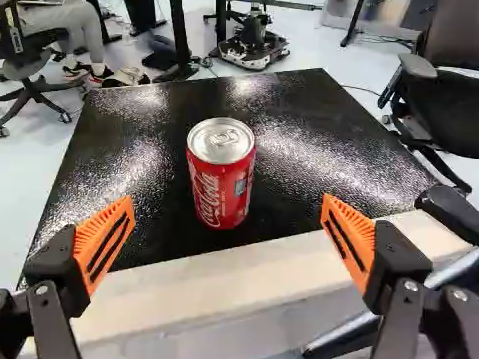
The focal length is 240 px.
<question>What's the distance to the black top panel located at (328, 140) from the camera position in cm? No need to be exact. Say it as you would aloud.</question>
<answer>thirty-four centimetres</answer>
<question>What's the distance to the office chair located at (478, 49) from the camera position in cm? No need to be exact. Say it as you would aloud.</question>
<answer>one hundred three centimetres</answer>
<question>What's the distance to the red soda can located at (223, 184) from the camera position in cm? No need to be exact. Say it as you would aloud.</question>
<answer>nineteen centimetres</answer>
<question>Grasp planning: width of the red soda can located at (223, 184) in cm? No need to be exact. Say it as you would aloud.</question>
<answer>five centimetres</answer>
